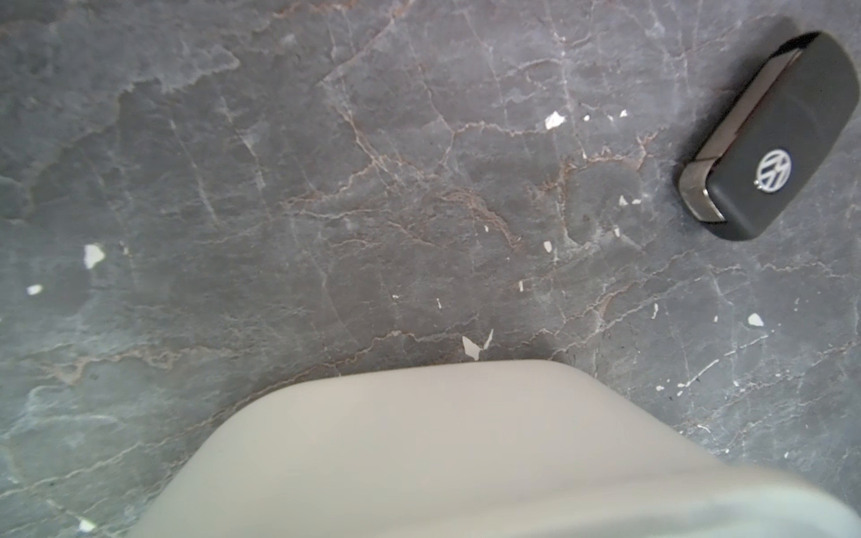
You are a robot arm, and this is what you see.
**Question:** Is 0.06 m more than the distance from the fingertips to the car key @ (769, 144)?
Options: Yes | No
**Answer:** No

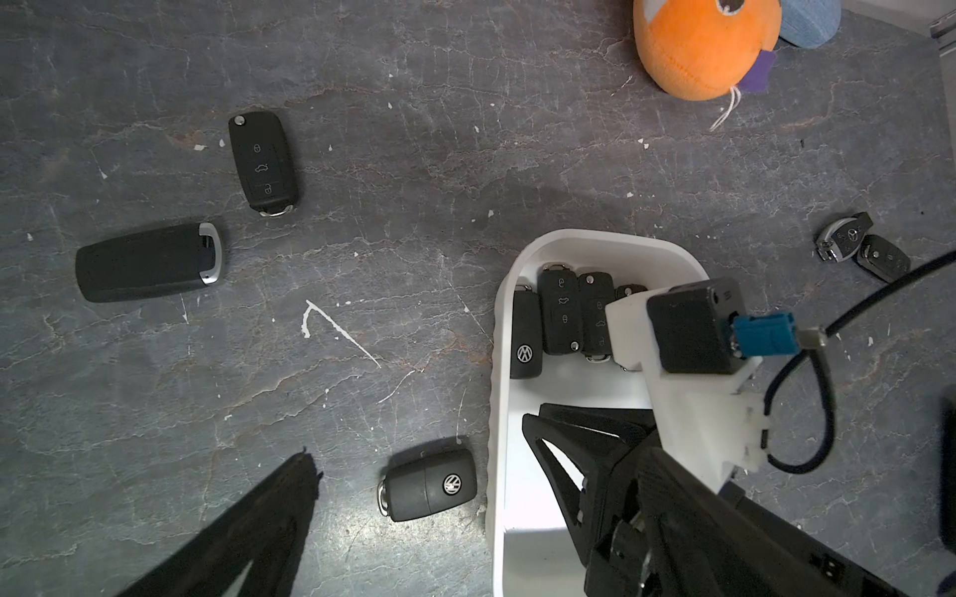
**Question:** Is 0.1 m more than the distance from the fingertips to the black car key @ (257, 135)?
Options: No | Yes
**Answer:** No

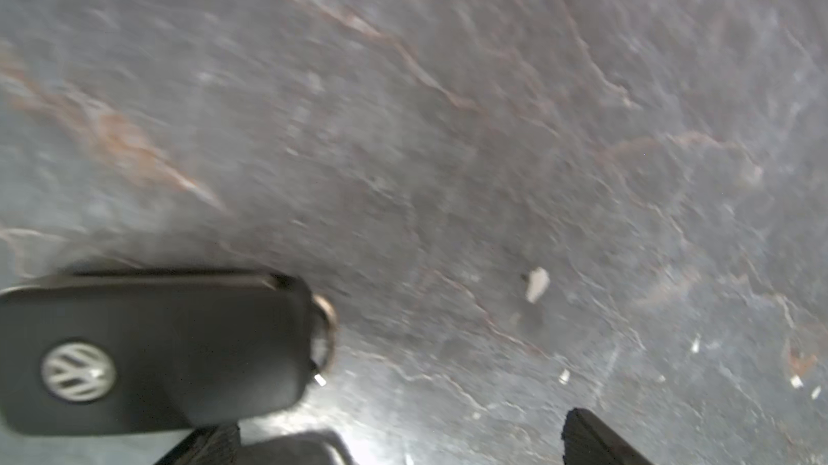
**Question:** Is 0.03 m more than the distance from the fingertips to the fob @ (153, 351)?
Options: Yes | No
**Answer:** No

